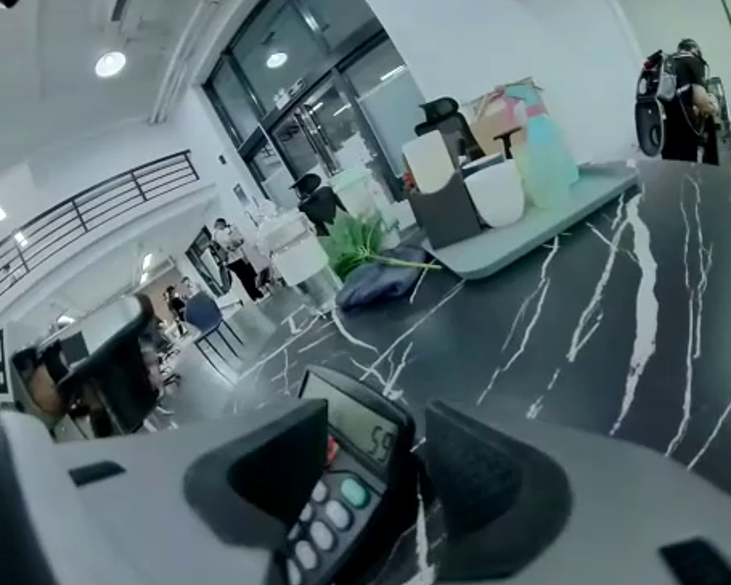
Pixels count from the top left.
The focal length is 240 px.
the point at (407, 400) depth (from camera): 17.2 cm
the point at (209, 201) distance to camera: 440.8 cm
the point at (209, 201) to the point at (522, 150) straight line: 567.0 cm
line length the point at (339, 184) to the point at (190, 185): 540.7 cm
